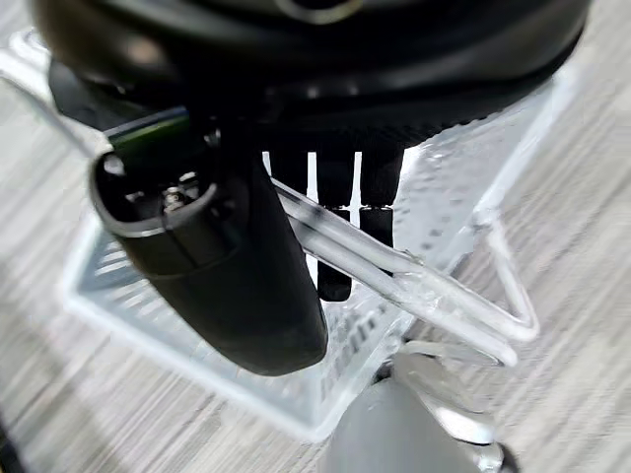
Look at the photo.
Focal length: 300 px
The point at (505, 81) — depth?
Roughly 2.1in from the viewpoint.

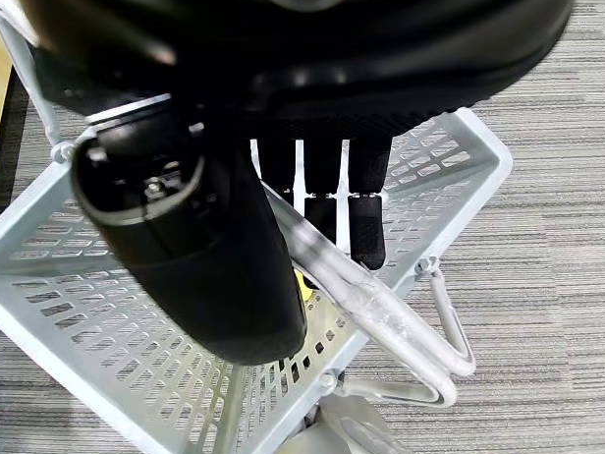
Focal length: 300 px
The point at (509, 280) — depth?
Roughly 22.4in from the viewpoint.

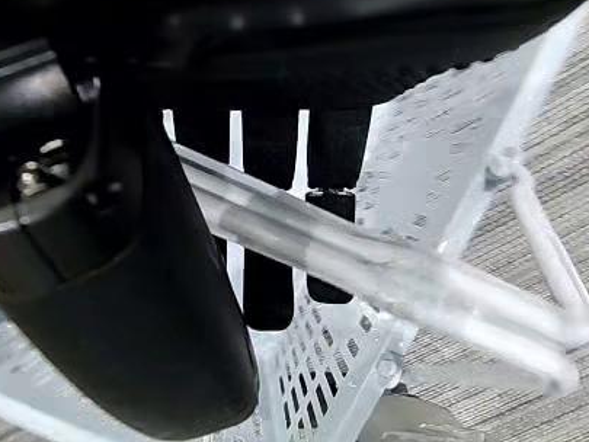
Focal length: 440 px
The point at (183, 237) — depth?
Roughly 2.7in from the viewpoint.

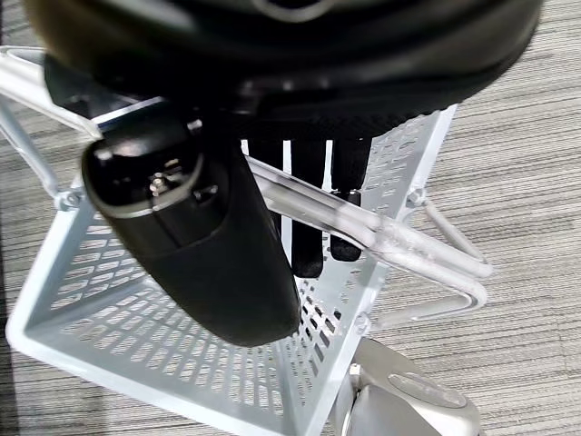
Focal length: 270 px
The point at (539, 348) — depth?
Roughly 20.0in from the viewpoint.

